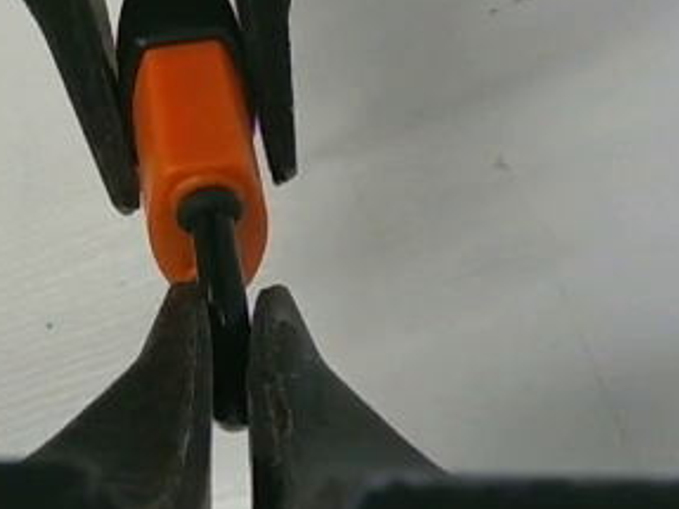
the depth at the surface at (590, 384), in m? Roughly 0.284 m
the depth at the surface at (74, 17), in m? Roughly 0.148 m
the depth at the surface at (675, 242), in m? Roughly 0.292 m
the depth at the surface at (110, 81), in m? Roughly 0.160 m
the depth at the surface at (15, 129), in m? Roughly 0.332 m
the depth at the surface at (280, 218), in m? Roughly 0.310 m
